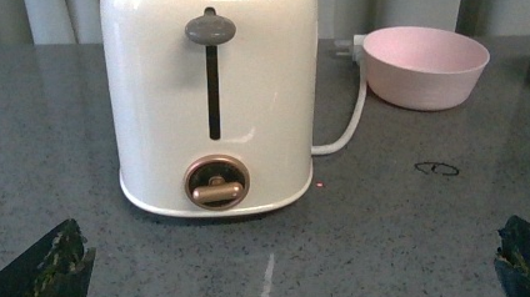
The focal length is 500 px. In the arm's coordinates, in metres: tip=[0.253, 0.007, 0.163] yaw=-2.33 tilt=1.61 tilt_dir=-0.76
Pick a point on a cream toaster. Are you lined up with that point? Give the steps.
Cream toaster: pixel (206, 87)
Where the gripper would land, going straight down: below the picture
Error right in the picture: about -0.024 m
Error up in the picture: about 0.163 m
Picture right, in the arm's axes = (cos(yaw), sin(yaw)) = (cos(-2.33), sin(-2.33)) = (-0.688, -0.725)
Picture up, in the arm's axes = (-sin(yaw), cos(yaw)) = (0.725, -0.688)
Move = error right * picture right + error up * picture up = -0.024 * (-0.688, -0.725) + 0.163 * (0.725, -0.688) = (0.135, -0.095) m
Target = tip + move = (0.253, 0.007) + (0.135, -0.095) = (0.388, -0.088) m
Length of the move = sqrt(0.135^2 + (-0.095)^2) = 0.165 m
Lined up (within 0.02 m)? 0.165 >= 0.02, so no
